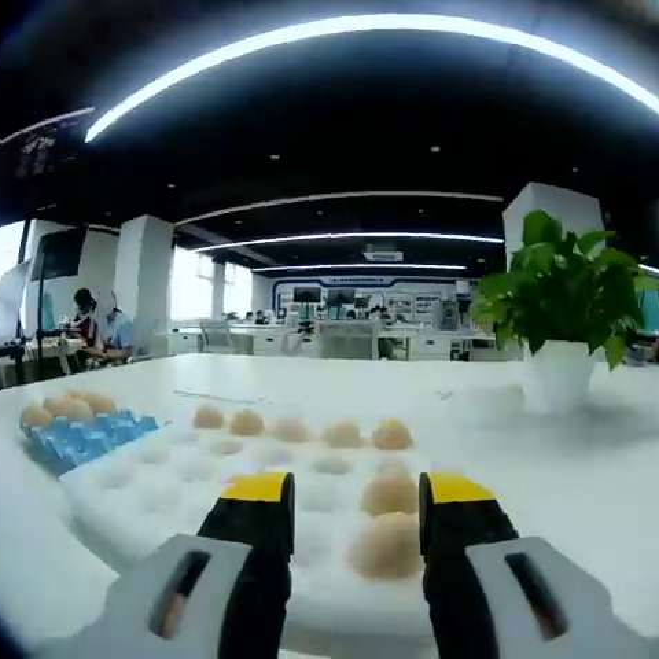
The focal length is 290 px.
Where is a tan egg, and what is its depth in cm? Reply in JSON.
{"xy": [390, 435], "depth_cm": 26.7}
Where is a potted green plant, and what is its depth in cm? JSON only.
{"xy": [564, 301], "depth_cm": 36.3}
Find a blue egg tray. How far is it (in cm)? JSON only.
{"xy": [116, 429], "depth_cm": 23.1}
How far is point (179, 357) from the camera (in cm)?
102.8
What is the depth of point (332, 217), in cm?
455.0
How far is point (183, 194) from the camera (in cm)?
314.6
